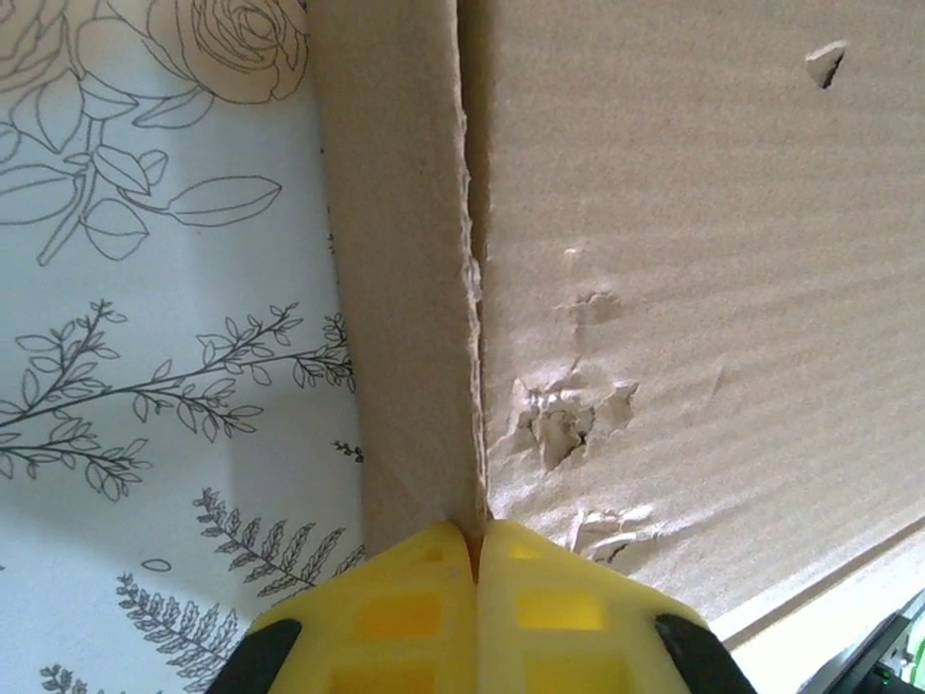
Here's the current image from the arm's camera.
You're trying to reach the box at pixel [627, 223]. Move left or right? Right
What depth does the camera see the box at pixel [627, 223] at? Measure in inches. 4.4 inches
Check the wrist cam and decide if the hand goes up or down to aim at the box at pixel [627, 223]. Up
